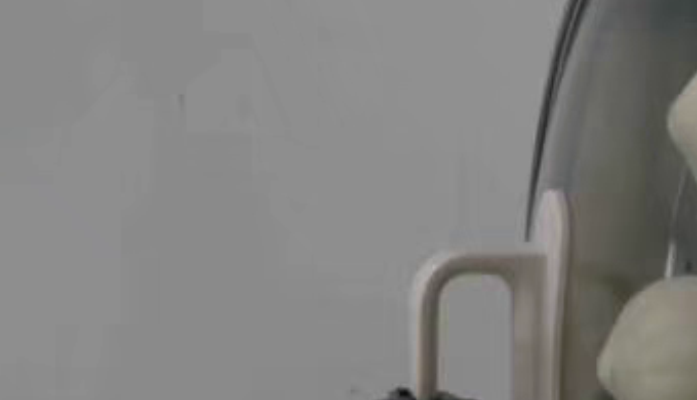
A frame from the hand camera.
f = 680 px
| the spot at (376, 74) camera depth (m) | 0.523 |
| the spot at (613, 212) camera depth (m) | 0.312 |
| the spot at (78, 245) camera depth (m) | 0.533 |
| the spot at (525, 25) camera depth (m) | 0.517 |
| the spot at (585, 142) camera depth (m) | 0.295 |
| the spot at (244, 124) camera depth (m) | 0.526 |
